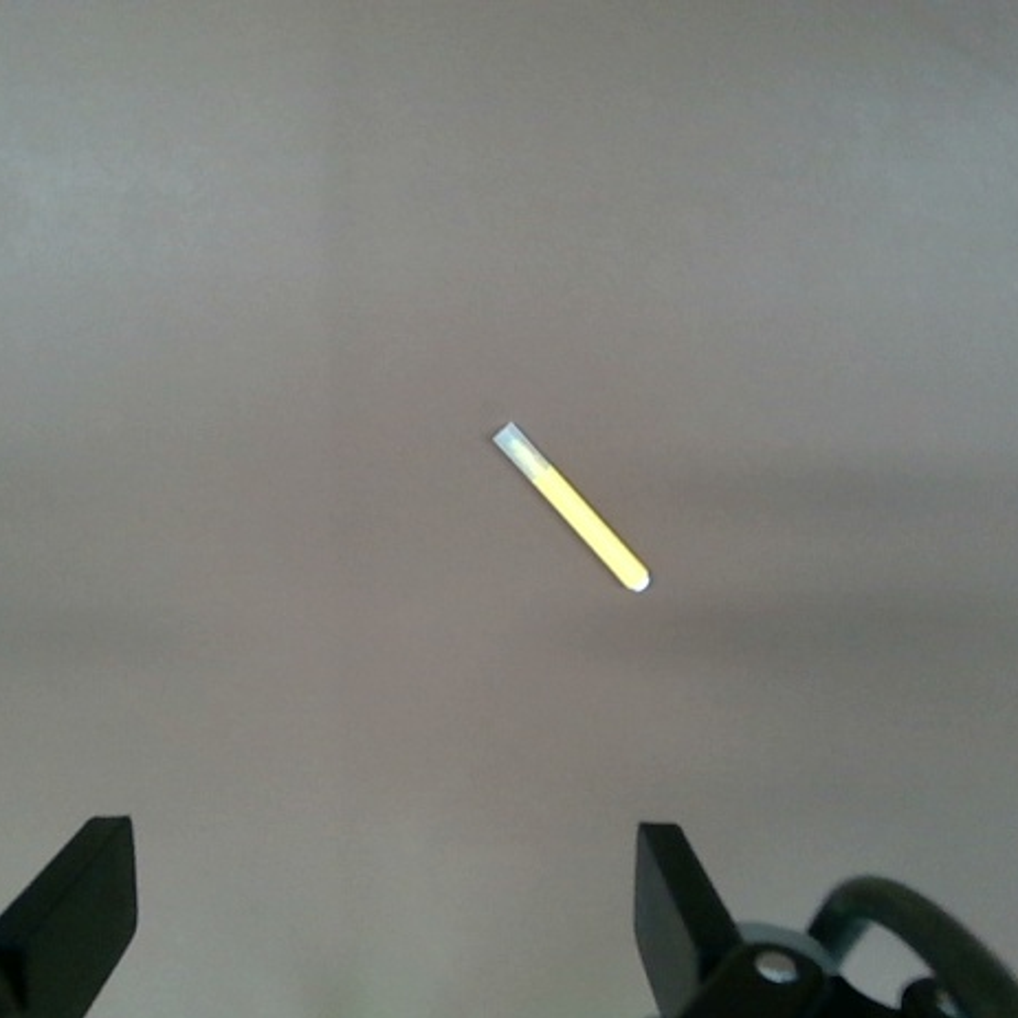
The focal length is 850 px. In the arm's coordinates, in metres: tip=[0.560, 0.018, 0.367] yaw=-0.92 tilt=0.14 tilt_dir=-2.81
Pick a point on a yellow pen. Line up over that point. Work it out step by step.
Yellow pen: pixel (577, 515)
Spot straight below the gripper: (451, 483)
Error right in the image: about 0.075 m
Error up in the image: about -0.020 m
Image right, in the arm's axes = (cos(yaw), sin(yaw)) = (cos(-0.92), sin(-0.92)) = (0.606, -0.796)
Image up, in the arm's axes = (-sin(yaw), cos(yaw)) = (0.796, 0.606)
Move = error right * image right + error up * image up = 0.075 * (0.606, -0.796) + (-0.020) * (0.796, 0.606) = (0.030, -0.072) m
New position = tip + move = (0.560, 0.018) + (0.030, -0.072) = (0.590, -0.054) m
Distance to move = sqrt(0.030^2 + (-0.072)^2) = 0.078 m
Lined up to begin with (within 0.02 m)? 0.078 >= 0.02, so no
